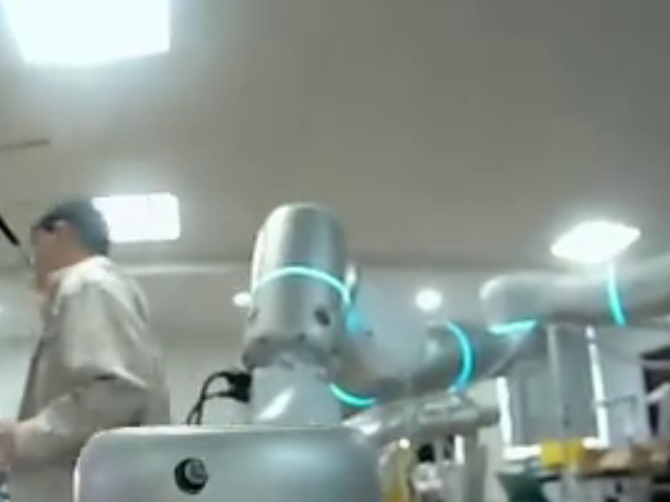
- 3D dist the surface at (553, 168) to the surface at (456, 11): 1.6 metres
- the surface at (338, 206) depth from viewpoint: 3.5 metres
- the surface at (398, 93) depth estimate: 2.5 metres
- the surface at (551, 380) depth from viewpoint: 4.8 metres
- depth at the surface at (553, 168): 3.2 metres
